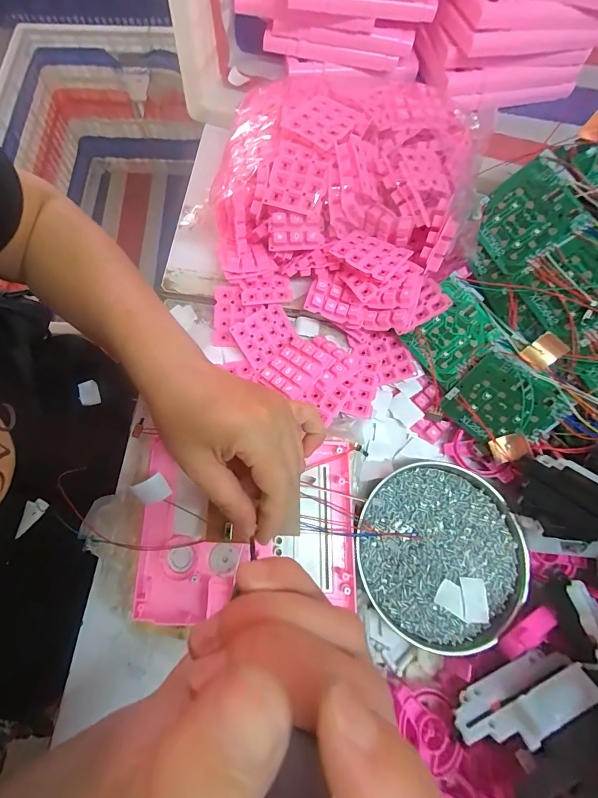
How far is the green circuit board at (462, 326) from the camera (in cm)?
33.4
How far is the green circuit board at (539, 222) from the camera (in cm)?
31.5
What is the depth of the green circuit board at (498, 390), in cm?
31.3
